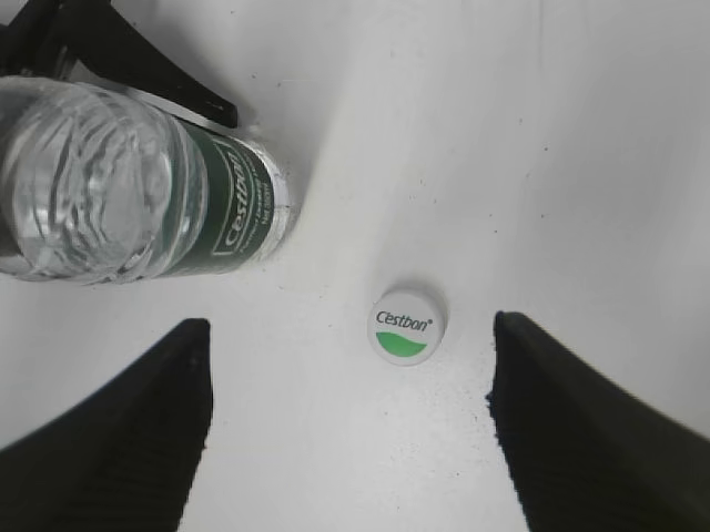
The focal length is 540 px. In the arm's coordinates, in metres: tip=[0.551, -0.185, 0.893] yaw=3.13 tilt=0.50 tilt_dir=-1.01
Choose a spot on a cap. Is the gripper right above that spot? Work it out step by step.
Cap: pixel (409, 324)
Where the gripper would land: (423, 301)
Offset right in the image ≈ -0.006 m
Offset up in the image ≈ -0.009 m
Image right, in the arm's axes = (cos(yaw), sin(yaw)) = (cos(3.13), sin(3.13)) = (-1.000, 0.012)
Image up, in the arm's axes = (-sin(yaw), cos(yaw)) = (-0.012, -1.000)
Move = offset right × image right + offset up × image up = -0.006 × (-1.000, 0.012) + (-0.009) × (-0.012, -1.000) = (0.006, 0.009) m
New position = tip + move = (0.551, -0.185) + (0.006, 0.009) = (0.557, -0.176) m
Distance to move = √(0.006² + 0.009²) = 0.011 m
Lined up (within 0.02 m)? 0.011 < 0.02, so yes
